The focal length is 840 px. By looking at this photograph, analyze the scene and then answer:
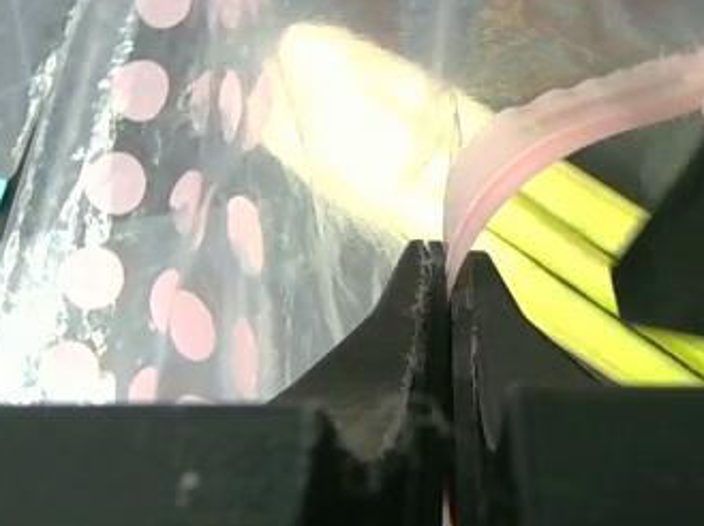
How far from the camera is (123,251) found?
1.225 feet

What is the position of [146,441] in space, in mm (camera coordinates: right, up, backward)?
(-8, -7, -36)

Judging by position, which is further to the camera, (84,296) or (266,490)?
(84,296)

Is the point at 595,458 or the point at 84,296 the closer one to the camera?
the point at 595,458

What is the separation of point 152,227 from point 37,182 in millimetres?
60

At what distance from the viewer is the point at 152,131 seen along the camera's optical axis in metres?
0.373

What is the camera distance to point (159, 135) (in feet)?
1.225

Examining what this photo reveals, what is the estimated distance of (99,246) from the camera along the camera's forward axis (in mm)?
375

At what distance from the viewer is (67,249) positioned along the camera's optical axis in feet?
1.245

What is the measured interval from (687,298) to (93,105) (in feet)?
1.026

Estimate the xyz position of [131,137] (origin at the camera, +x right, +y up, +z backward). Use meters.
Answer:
(-0.094, 0.055, -0.373)

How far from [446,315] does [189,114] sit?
274mm

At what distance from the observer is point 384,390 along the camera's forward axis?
0.087 m

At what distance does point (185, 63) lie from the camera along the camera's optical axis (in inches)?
14.63

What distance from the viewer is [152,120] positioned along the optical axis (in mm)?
373

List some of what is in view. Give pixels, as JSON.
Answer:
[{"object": "clear zip-top bag", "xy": [298, 80]}]

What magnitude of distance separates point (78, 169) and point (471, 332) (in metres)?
0.311
